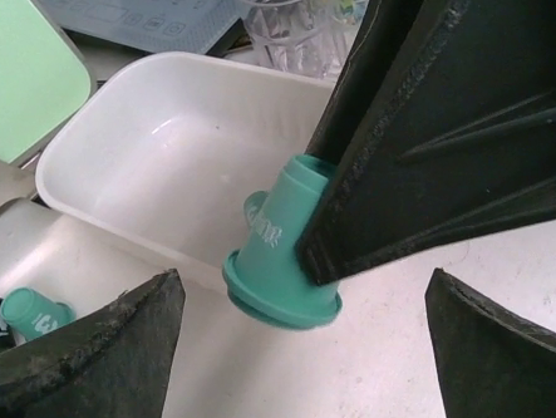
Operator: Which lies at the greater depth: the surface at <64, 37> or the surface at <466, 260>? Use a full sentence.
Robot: Comparing how far the surface at <64, 37> and the surface at <466, 260> are from the camera, the farther is the surface at <64, 37>.
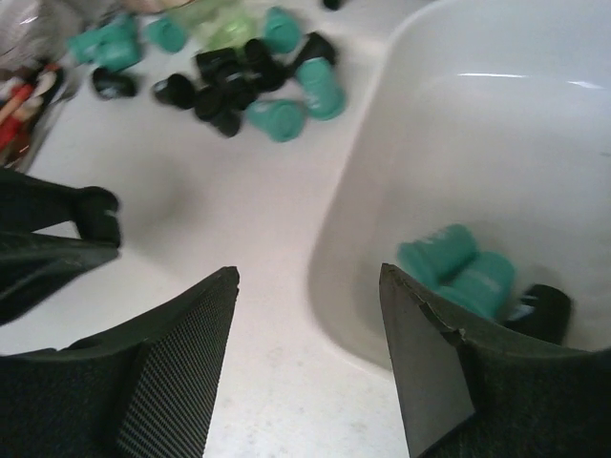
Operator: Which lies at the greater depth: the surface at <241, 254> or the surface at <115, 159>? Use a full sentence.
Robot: Comparing how far the surface at <241, 254> and the surface at <115, 159> are from the camera, the farther is the surface at <115, 159>.
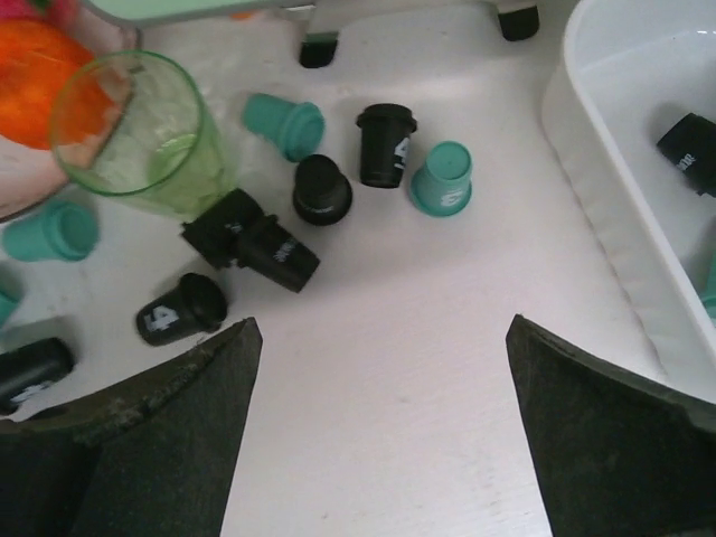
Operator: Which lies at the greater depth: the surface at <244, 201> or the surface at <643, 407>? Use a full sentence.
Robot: Comparing how far the surface at <244, 201> and the surface at <643, 407> are from the camera, the farther is the surface at <244, 201>.
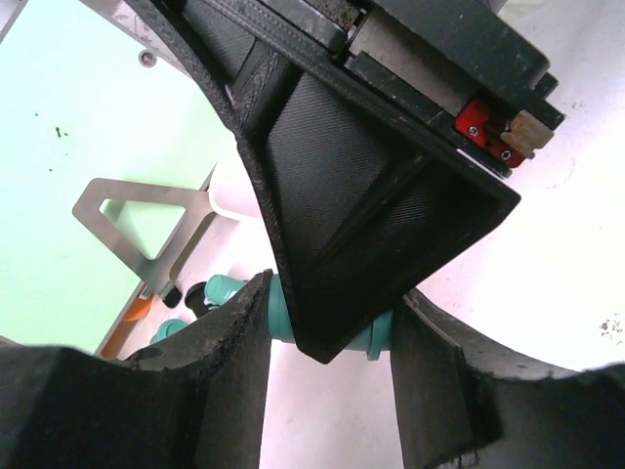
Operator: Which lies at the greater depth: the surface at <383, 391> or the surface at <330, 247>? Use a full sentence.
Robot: Comparing how far the surface at <383, 391> and the surface at <330, 247> are from the camera, the farther is the surface at <383, 391>.
